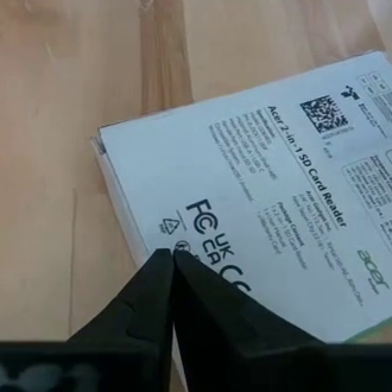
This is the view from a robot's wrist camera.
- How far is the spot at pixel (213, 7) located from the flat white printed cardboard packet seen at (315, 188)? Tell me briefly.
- Estimated: 3.8 in.
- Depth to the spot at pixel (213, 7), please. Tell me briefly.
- Approximately 6.8 in.
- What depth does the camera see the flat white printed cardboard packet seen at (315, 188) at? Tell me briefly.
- The camera is 5.1 in from the flat white printed cardboard packet seen at (315, 188).
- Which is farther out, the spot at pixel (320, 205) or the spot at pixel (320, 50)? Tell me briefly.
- The spot at pixel (320, 50), it's more distant.
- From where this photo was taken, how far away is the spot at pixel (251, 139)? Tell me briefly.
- Looks like 5.1 in.
